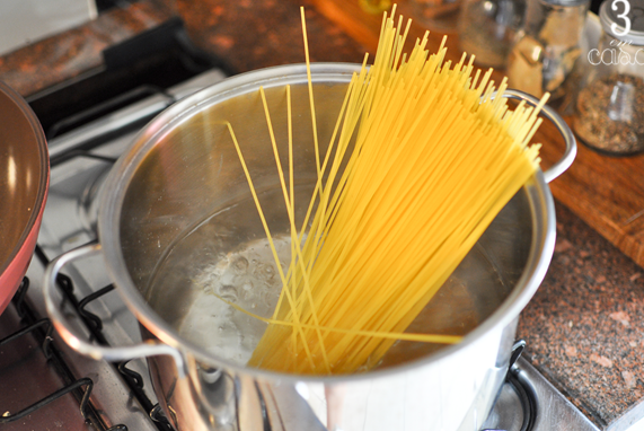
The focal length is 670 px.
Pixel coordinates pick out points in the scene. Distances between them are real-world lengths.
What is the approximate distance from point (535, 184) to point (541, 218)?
0.03 metres

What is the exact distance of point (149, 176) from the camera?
0.59 m

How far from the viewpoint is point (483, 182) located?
1.69 feet

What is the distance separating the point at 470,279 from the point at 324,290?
0.16 m

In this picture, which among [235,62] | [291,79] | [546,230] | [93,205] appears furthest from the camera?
[235,62]

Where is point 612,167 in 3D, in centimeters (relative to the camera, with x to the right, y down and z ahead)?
(35, -6, 81)

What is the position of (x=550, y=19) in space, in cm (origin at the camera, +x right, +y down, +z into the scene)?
(28, -24, 81)

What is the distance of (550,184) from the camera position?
790 millimetres

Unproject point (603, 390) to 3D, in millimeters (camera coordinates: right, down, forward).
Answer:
(272, 169, 650)

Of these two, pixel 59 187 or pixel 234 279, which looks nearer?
pixel 234 279

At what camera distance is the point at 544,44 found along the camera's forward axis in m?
0.83

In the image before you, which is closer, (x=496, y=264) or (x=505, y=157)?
(x=505, y=157)

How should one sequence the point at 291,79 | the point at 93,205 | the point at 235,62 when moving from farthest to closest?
1. the point at 235,62
2. the point at 93,205
3. the point at 291,79

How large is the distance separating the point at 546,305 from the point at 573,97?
0.95 ft

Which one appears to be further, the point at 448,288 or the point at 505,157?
the point at 448,288

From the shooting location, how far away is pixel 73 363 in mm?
667

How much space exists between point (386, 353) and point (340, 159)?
0.56ft

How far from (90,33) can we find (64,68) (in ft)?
0.22

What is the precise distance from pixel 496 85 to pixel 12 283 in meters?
0.63

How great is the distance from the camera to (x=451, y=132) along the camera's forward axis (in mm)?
531

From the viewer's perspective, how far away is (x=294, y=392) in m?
0.42

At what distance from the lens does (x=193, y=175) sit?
0.66 m

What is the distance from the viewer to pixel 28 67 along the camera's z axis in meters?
0.96
